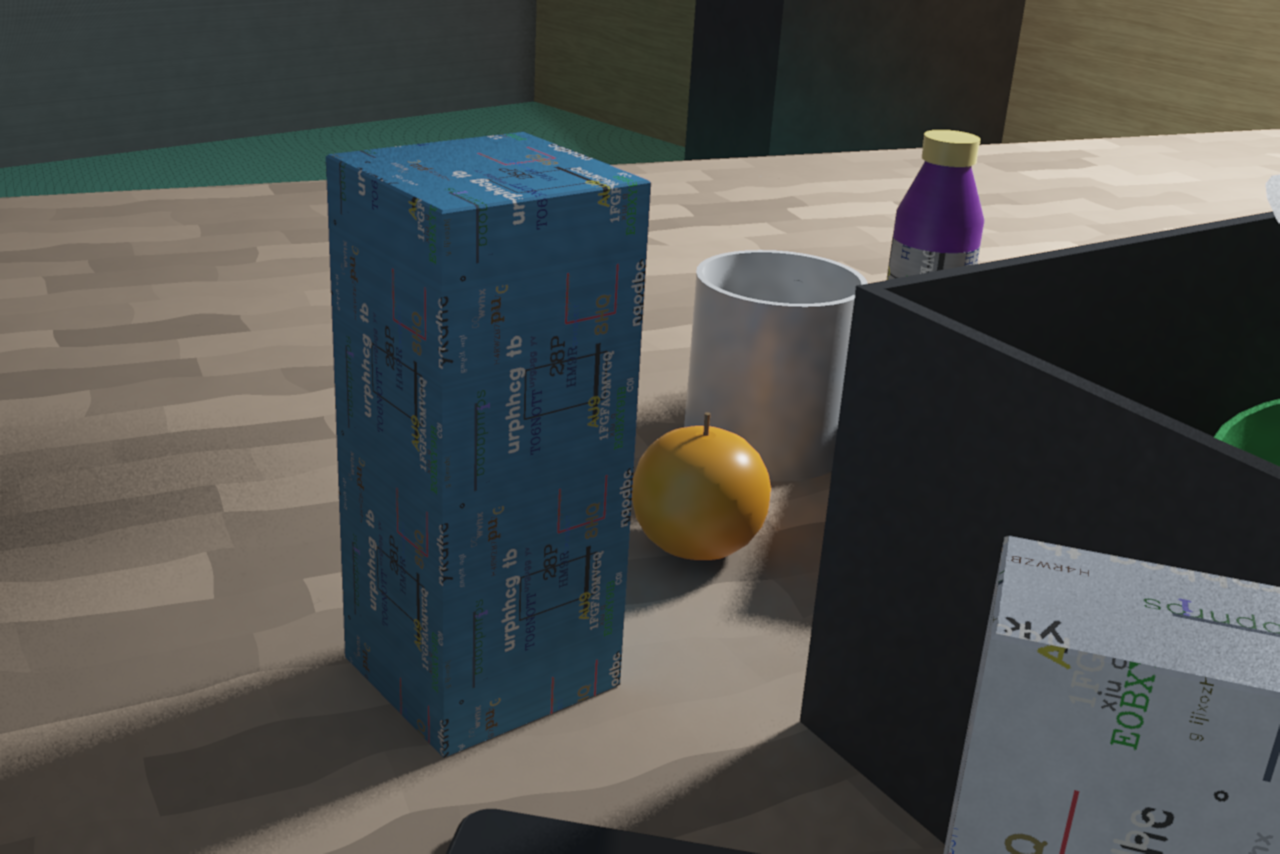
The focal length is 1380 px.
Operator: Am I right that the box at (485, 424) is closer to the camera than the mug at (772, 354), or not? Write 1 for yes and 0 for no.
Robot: 1
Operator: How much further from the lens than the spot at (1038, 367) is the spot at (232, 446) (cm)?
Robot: 30.5
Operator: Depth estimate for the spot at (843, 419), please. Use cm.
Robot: 45.7
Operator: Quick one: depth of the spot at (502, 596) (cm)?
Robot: 46.8
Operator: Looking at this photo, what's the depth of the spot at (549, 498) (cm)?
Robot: 46.5
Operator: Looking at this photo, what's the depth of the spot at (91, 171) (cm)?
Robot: 360.8
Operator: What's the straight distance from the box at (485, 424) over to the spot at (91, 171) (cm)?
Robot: 352.5
